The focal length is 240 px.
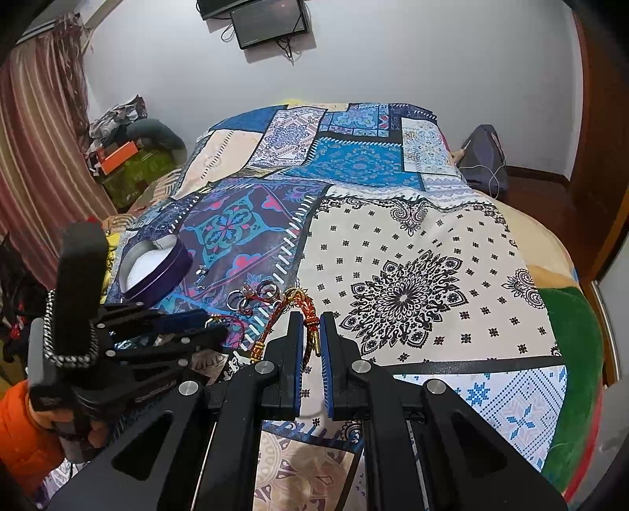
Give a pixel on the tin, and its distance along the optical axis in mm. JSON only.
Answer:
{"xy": [157, 271], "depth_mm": 227}

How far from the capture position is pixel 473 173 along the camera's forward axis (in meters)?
0.985

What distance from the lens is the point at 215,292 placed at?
23.7 centimetres

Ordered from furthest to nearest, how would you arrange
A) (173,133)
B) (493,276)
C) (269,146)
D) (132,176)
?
(173,133) > (132,176) > (269,146) > (493,276)

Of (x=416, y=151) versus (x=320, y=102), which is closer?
(x=416, y=151)

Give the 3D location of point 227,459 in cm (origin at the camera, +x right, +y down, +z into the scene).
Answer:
(-1.9, 4.7, 4.1)

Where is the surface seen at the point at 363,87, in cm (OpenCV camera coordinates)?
(31.7, -96.8, 108.2)

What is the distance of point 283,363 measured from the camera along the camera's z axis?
0.082m

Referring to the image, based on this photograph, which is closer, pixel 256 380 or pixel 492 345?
pixel 256 380

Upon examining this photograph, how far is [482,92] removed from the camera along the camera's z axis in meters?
0.868

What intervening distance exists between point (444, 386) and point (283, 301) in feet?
0.565

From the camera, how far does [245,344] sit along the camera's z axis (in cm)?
18.9

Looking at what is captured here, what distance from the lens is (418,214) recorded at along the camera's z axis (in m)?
0.246

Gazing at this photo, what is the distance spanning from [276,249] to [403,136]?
50.2cm

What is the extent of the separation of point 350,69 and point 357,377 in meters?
1.453

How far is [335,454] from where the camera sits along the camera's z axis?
115 millimetres

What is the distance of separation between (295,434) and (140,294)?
0.688 ft

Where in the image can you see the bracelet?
(308, 311)

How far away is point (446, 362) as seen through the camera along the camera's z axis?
10.7 centimetres
